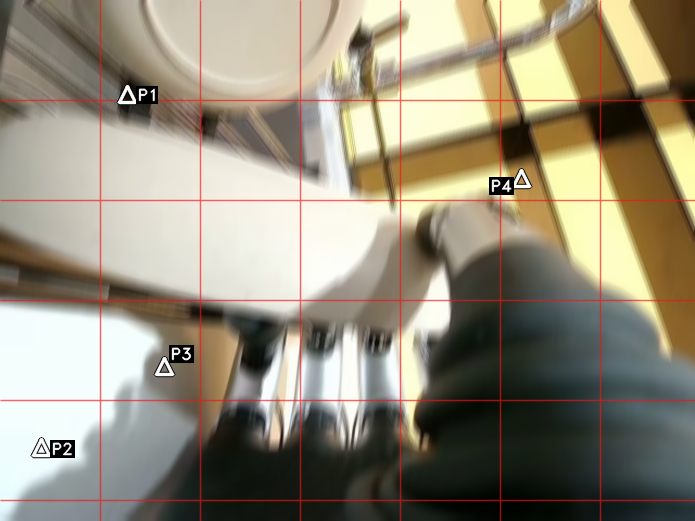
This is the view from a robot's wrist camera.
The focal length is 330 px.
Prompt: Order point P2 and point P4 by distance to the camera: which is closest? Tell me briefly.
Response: Point P2.

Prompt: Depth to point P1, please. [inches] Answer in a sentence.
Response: Its depth is about 9.4 in.

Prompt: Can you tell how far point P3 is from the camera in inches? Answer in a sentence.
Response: The depth is 4.2 in.

